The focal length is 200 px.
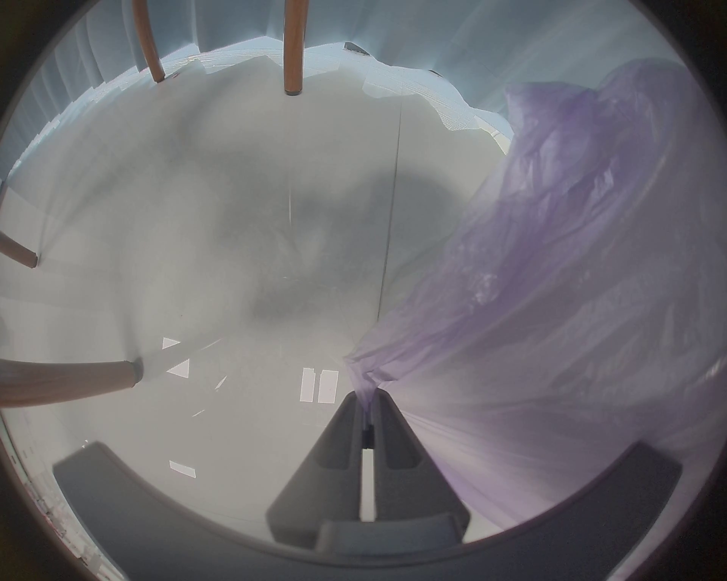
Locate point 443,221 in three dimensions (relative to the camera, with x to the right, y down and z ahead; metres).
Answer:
(0.107, -0.092, 0.240)

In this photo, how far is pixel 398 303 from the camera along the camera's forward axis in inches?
8.21

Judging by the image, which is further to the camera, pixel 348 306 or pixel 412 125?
pixel 412 125

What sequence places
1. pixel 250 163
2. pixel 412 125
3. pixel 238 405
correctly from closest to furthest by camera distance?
pixel 238 405, pixel 250 163, pixel 412 125

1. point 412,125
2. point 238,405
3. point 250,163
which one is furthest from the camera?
point 412,125

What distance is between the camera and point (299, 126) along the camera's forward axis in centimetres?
20.3

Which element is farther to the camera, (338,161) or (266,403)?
(338,161)

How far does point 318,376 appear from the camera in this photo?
172 mm

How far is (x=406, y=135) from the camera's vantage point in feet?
0.809

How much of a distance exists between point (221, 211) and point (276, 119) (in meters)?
0.153

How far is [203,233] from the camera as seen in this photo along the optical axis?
15.8 centimetres

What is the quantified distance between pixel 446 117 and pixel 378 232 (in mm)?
317

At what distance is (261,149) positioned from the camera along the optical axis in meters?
0.186

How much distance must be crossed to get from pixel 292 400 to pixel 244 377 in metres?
0.049

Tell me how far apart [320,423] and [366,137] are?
0.347m

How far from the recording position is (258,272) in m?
0.171

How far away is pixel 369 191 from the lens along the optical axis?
21.5 cm

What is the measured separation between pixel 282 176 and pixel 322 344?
7.25 inches

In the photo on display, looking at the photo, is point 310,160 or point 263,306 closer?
point 263,306

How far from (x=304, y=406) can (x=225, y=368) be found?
81 millimetres

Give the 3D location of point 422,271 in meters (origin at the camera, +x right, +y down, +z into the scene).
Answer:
(0.069, -0.023, 0.221)

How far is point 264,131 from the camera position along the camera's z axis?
0.189 metres

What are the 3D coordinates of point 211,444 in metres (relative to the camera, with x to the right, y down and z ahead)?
(-0.147, 0.149, 0.129)
